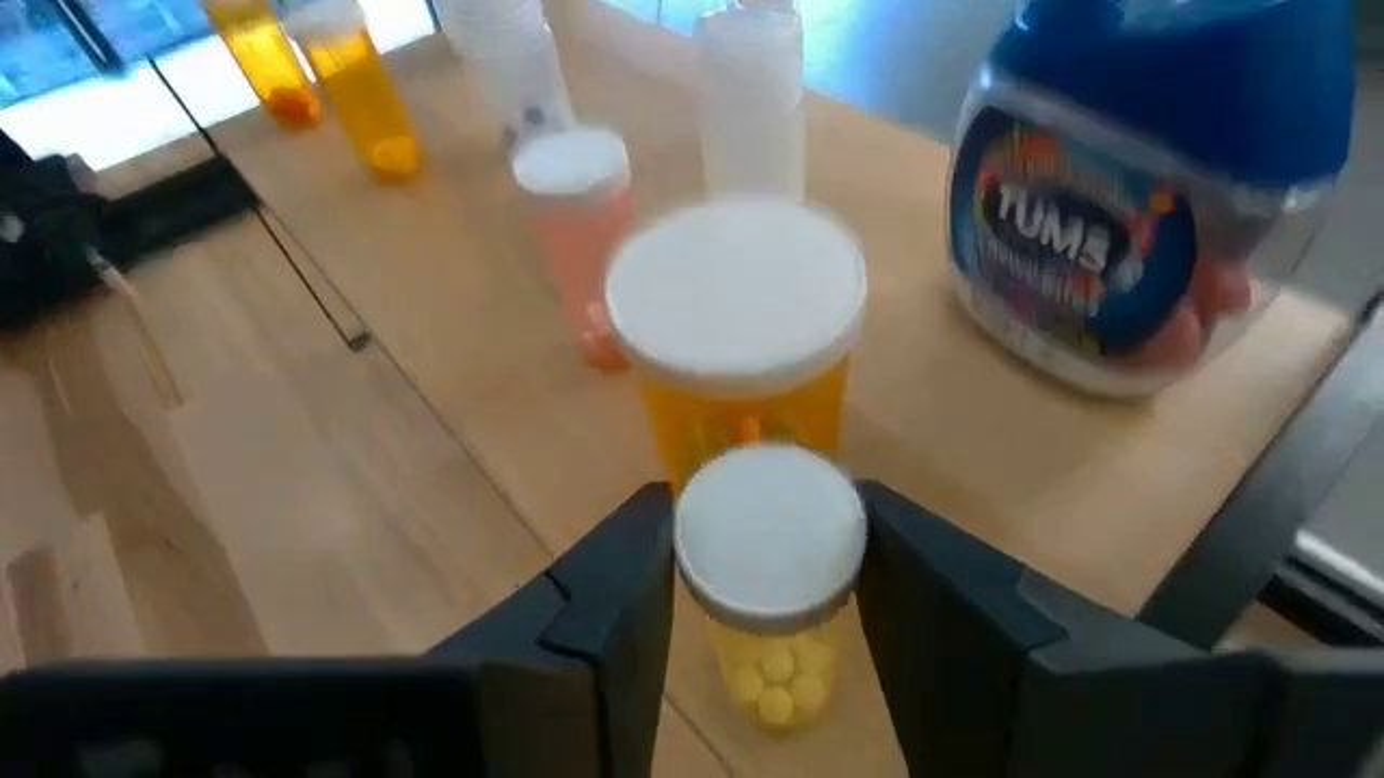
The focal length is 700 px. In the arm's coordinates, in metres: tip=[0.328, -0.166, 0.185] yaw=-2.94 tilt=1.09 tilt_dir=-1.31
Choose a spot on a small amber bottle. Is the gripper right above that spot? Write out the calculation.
Small amber bottle: at (762, 582)
Where the gripper would land: (773, 507)
Gap right in the picture: about -0.001 m
Gap up in the picture: about -0.017 m
Picture right, in the arm's axes = (cos(yaw), sin(yaw)) = (cos(-2.94), sin(-2.94)) = (-0.980, -0.200)
Picture up, in the arm's axes = (-sin(yaw), cos(yaw)) = (0.200, -0.980)
Move = gap right * picture right + gap up * picture up = -0.001 * (-0.980, -0.200) + (-0.017) * (0.200, -0.980) = (-0.002, 0.017) m
Target = tip + move = (0.328, -0.166) + (-0.002, 0.017) = (0.326, -0.149) m
Length of the move = sqrt((-0.002)^2 + 0.017^2) = 0.017 m
Lined up (within 0.02 m)? 0.017 < 0.02, so yes
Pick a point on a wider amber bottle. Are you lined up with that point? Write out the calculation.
Wider amber bottle: at (740, 331)
Where the gripper would land: (773, 507)
Gap right in the picture: about -0.003 m
Gap up in the picture: about 0.021 m
Picture right, in the arm's axes = (cos(yaw), sin(yaw)) = (cos(-2.94), sin(-2.94)) = (-0.980, -0.200)
Picture up, in the arm's axes = (-sin(yaw), cos(yaw)) = (0.200, -0.980)
Move = gap right * picture right + gap up * picture up = -0.003 * (-0.980, -0.200) + 0.021 * (0.200, -0.980) = (0.007, -0.020) m
Target = tip + move = (0.328, -0.166) + (0.007, -0.020) = (0.335, -0.186) m
Length of the move = sqrt(0.007^2 + (-0.020)^2) = 0.021 m
Lined up (within 0.02 m)? 0.021 >= 0.02, so no
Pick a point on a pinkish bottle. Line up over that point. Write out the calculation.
Pinkish bottle: at (578, 225)
Where the gripper would land: (773, 507)
Gap right in the picture: about -0.040 m
Gap up in the picture: about 0.074 m
Picture right, in the arm's axes = (cos(yaw), sin(yaw)) = (cos(-2.94), sin(-2.94)) = (-0.980, -0.200)
Picture up, in the arm's axes = (-sin(yaw), cos(yaw)) = (0.200, -0.980)
Move = gap right * picture right + gap up * picture up = -0.040 * (-0.980, -0.200) + 0.074 * (0.200, -0.980) = (0.054, -0.065) m
Target = tip + move = (0.328, -0.166) + (0.054, -0.065) = (0.382, -0.231) m
Length of the move = sqrt(0.054^2 + (-0.065)^2) = 0.085 m
Lined up to begin with (within 0.02 m)? 0.085 >= 0.02, so no
